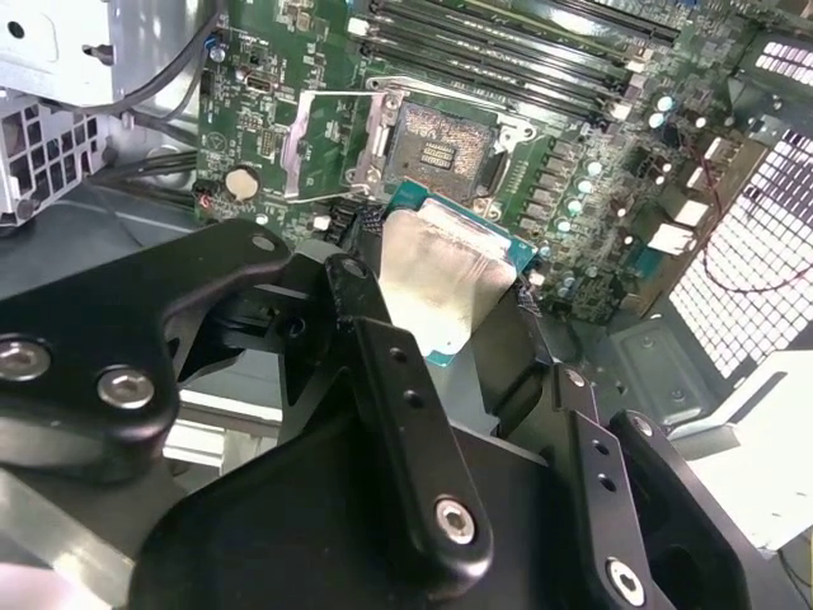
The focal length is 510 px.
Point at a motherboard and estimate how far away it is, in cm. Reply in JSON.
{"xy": [574, 121], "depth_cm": 29.2}
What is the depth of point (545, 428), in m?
0.103
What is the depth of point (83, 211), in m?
0.319
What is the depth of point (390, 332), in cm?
9.2
